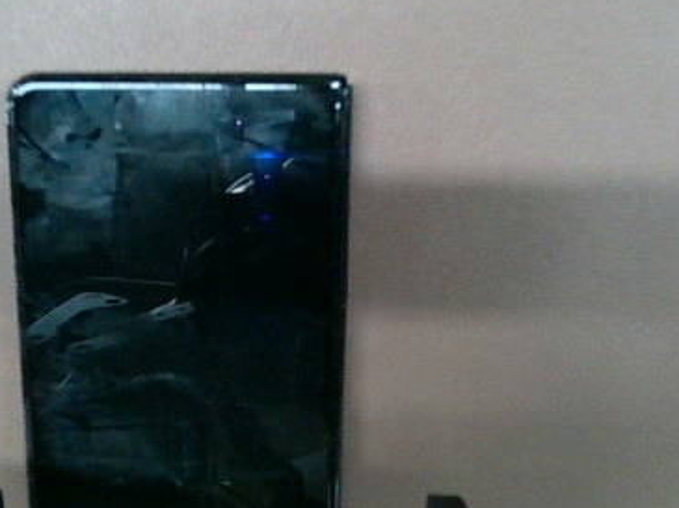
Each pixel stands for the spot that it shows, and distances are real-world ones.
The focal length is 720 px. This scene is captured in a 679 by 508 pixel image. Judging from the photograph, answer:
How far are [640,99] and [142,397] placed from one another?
128 mm

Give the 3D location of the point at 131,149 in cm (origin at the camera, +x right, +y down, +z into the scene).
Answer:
(-4.4, -2.2, 14.7)

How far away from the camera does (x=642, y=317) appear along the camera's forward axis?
0.574ft

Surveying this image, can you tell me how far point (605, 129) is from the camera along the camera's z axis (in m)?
0.165

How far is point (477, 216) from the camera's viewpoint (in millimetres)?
167

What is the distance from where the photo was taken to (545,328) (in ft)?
0.570

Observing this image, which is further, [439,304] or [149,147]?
[439,304]

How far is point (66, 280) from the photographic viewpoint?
0.152m

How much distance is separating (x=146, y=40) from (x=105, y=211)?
0.038 metres

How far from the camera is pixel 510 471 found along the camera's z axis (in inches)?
7.11

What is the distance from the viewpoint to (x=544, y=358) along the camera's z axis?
17.5cm

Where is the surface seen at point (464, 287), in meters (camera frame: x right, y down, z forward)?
(0.028, 0.008, 0.170)

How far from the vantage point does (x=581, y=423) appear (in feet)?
0.589

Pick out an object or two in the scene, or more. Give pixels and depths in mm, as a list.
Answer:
- long black phone (181, 380): 158 mm

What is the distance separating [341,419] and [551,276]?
59mm

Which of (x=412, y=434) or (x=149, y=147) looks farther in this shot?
(x=412, y=434)

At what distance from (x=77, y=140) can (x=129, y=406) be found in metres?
0.060
